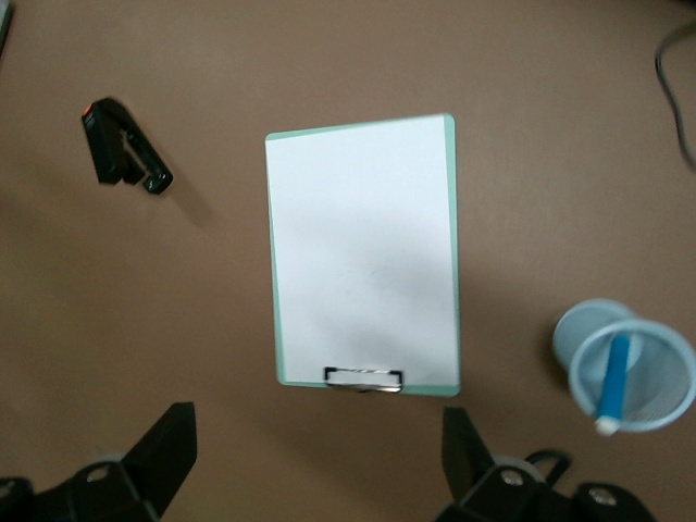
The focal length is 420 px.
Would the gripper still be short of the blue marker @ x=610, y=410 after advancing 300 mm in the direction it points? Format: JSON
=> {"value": false}
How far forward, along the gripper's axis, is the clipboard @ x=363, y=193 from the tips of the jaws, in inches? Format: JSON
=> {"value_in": 13.0}
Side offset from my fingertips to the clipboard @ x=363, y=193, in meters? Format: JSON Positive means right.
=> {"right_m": 0.029}
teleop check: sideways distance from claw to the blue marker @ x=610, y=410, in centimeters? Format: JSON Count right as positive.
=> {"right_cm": 22.1}
